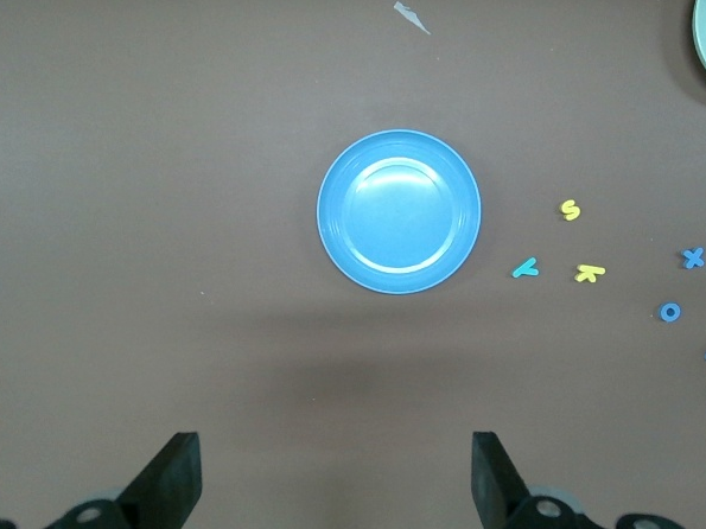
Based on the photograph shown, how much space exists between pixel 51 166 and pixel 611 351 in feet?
2.492

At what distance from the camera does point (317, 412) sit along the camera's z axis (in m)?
0.615

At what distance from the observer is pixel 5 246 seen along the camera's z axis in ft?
1.978

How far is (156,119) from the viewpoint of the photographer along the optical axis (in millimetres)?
576

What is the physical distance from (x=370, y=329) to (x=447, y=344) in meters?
0.103

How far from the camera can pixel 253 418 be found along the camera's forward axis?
62.0 cm

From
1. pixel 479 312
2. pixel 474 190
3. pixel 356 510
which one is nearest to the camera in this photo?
pixel 474 190

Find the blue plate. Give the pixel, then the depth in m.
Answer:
[399, 210], 0.572 m

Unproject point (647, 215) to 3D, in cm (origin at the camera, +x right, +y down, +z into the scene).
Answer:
(37.4, -6.3, 56.9)

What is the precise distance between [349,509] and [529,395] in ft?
0.961

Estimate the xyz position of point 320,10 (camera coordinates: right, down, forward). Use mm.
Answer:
(-38, -306, 554)

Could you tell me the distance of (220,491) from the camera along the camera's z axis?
0.635 meters

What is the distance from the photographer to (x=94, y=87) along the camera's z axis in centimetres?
57.4

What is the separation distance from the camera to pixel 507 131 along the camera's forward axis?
0.563 m

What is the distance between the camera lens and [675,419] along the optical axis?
1.968 feet

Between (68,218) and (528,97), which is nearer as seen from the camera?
(528,97)

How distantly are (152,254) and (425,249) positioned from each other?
349 mm

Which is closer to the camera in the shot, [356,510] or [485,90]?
[485,90]
